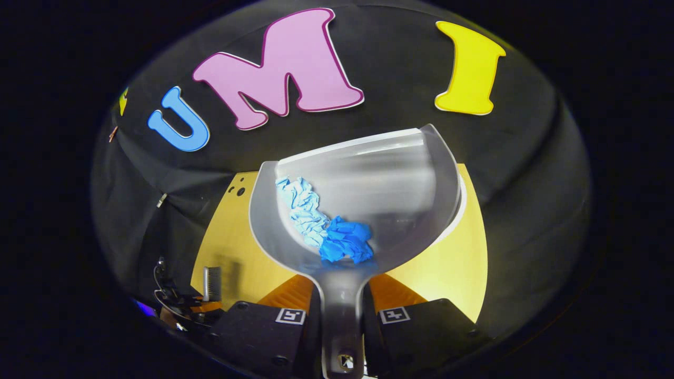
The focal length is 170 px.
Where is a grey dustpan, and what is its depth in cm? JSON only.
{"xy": [395, 173], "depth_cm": 17.3}
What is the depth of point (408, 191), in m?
0.161
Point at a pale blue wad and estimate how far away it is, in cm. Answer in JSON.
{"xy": [301, 208], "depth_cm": 18.8}
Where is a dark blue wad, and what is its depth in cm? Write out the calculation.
Position in the image: (345, 243)
Endpoints: (325, 236), (372, 250)
Apparent size = sqrt((372 - 325)**2 + (250 - 236)**2) = 49 px
True size ~ 4.8 cm
Depth = focal length * true size / apparent size = 170 * 4.8 / 49 = 16.7 cm
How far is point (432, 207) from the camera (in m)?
0.142
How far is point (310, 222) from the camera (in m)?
0.179
